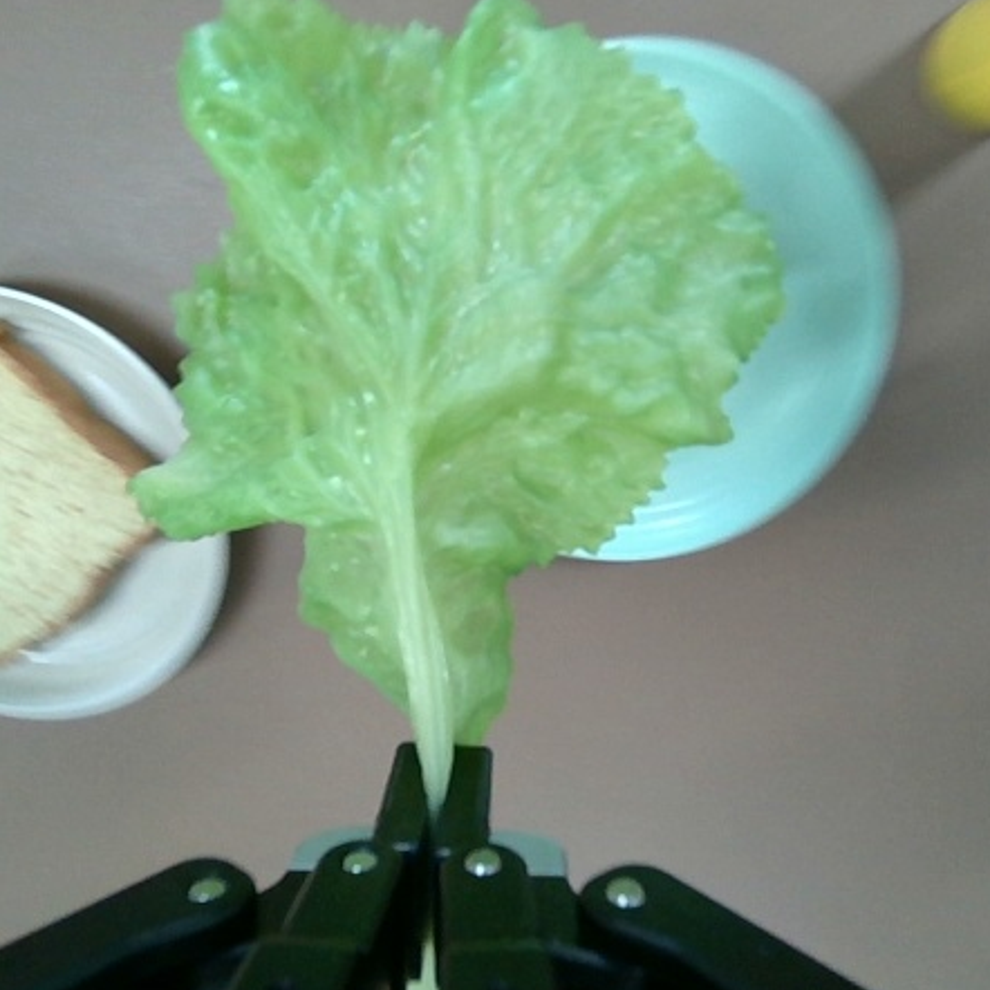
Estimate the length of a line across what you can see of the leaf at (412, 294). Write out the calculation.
True size ~ 11.2 cm
Endpoints: (227, 529), (608, 48)
Size in pixels = sqrt((608 - 227)**2 + (529 - 48)**2) = 614 px
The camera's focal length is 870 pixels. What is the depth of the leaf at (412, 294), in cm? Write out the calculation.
Depth = focal length * true size / size in pixels = 870 * 11.2 / 614 = 15.9 cm
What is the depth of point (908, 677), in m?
0.403
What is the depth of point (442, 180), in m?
0.151
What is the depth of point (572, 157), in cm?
15.2
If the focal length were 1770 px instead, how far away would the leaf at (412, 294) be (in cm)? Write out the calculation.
Depth = focal length * true size / size in pixels = 1770 * 11.2 / 614 = 32.3 cm
